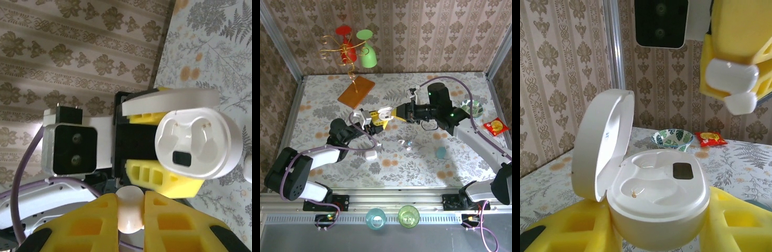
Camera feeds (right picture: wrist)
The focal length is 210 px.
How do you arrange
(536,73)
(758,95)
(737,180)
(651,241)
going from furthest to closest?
(536,73), (737,180), (758,95), (651,241)

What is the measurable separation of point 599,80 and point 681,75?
30.7cm

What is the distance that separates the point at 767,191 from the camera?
423mm

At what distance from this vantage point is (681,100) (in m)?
0.766

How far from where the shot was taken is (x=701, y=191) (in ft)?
0.233

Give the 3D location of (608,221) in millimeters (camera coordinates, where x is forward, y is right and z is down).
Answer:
(67, -12, 31)

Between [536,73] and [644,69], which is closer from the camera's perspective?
[536,73]

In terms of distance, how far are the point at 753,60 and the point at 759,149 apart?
607mm

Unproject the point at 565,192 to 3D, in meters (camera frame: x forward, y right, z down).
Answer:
(0.473, -0.183, 0.151)

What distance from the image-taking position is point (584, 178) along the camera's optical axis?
0.220ft

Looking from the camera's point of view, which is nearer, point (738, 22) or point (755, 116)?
point (738, 22)

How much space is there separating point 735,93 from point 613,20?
79.1 cm

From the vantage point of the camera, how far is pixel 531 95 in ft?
1.830

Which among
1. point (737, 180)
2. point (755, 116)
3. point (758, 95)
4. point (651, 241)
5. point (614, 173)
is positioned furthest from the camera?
point (755, 116)

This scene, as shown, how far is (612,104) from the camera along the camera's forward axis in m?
0.069

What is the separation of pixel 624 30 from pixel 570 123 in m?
0.405

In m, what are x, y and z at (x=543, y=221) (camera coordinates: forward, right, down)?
(0.065, -0.032, 0.030)

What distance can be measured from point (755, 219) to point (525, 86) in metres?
0.605

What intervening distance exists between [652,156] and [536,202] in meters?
0.444

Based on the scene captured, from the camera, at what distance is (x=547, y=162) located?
0.622 meters

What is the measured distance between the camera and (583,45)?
2.286 feet

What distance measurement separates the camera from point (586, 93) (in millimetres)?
732

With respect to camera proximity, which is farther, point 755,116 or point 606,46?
point 606,46
